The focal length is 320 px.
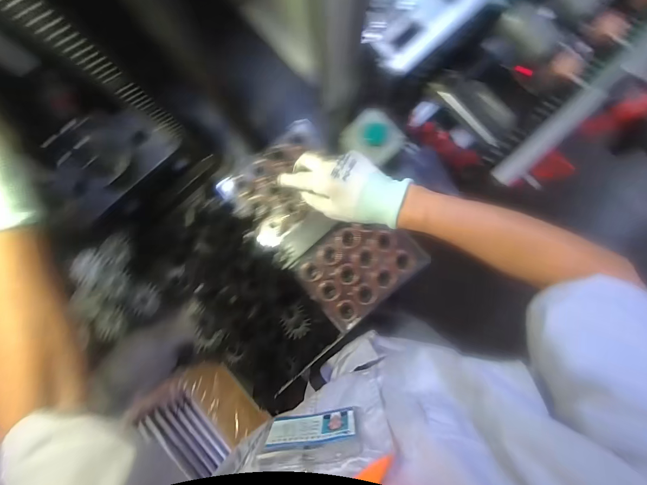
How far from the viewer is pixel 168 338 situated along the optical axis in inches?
23.83

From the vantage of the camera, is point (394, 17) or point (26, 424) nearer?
point (26, 424)

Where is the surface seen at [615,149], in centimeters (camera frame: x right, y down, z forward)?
(55.3, -17.7, 60.9)

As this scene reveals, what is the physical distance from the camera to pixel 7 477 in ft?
0.85

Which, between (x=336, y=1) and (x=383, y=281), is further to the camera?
(x=383, y=281)

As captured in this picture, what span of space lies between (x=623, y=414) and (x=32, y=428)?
45.2cm

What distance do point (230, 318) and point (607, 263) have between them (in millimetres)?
501

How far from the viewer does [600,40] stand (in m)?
0.53

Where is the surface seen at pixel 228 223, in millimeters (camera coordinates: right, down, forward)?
(-161, -33, 548)

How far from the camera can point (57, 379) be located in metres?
0.31

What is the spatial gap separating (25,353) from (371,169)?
0.40m

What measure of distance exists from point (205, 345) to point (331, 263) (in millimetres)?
260

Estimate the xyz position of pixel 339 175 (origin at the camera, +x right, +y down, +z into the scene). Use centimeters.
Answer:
(1.9, -7.8, 37.6)

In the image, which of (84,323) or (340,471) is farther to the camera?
(84,323)

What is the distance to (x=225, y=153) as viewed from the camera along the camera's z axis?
1.975ft

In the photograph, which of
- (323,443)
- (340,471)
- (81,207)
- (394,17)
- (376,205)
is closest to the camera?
(340,471)

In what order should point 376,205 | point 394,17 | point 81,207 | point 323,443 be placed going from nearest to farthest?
1. point 323,443
2. point 376,205
3. point 81,207
4. point 394,17

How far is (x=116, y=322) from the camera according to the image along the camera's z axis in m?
0.53

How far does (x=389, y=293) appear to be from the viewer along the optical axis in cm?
58.0

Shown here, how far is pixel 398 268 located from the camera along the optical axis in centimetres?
58.1

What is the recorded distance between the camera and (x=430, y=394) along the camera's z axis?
31.8 centimetres

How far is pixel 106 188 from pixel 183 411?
0.44 meters

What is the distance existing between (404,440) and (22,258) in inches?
15.02
